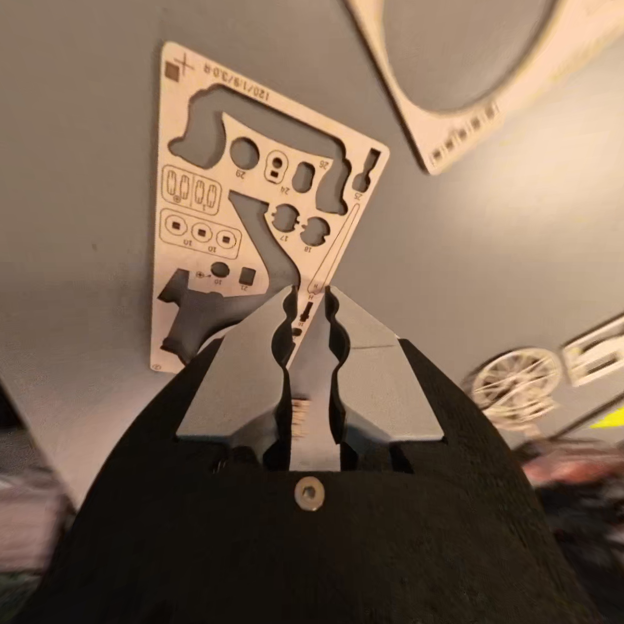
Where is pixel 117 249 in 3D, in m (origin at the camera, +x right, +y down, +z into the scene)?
(-0.094, -0.030, 0.126)

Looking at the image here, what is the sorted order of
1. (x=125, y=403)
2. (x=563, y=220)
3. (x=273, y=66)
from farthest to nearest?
1. (x=125, y=403)
2. (x=563, y=220)
3. (x=273, y=66)

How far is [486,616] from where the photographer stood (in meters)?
0.037

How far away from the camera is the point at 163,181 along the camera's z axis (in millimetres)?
110

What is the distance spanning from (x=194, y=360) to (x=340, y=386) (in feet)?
0.160

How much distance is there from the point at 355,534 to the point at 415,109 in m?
0.139

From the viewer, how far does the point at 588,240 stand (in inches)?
6.34

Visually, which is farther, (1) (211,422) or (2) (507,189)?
(2) (507,189)

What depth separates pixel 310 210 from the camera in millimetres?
125

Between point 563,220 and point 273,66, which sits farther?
point 563,220

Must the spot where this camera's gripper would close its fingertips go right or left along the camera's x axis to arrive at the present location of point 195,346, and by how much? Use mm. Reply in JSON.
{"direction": "left", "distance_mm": 76}

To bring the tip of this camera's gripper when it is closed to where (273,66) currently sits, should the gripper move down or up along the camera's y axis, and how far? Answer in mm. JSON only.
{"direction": "up", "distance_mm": 75}

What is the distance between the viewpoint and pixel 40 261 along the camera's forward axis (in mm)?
124

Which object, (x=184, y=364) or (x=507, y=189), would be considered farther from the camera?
(x=184, y=364)

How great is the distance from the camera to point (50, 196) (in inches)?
4.29

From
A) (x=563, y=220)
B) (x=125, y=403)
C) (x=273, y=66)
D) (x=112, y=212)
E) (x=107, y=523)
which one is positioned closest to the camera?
(x=107, y=523)

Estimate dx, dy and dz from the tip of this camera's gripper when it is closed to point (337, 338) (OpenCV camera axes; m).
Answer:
(0.010, 0.024, -0.050)

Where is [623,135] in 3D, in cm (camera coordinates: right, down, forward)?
(14.9, -8.4, 12.5)

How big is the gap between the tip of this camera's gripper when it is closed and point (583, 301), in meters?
0.207

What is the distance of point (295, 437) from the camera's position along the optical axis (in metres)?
0.266

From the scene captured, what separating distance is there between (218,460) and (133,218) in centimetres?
11.3

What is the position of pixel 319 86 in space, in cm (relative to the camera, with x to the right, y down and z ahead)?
(0.3, -8.6, 9.9)

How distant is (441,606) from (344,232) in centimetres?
12.8

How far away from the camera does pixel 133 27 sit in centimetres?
8.4

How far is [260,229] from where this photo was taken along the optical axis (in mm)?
130

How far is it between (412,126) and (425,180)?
0.025 metres
